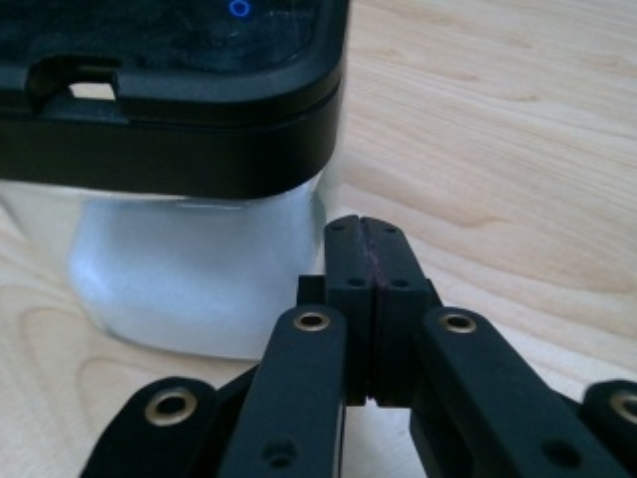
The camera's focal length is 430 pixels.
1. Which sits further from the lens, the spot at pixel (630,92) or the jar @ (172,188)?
The spot at pixel (630,92)
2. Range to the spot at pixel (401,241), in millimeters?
About 94 mm
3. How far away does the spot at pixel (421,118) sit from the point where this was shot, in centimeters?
About 20.8 cm
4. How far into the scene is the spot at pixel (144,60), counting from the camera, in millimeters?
About 63 mm
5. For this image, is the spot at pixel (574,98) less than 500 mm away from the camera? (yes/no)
Yes
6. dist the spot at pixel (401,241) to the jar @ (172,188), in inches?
About 1.9 in
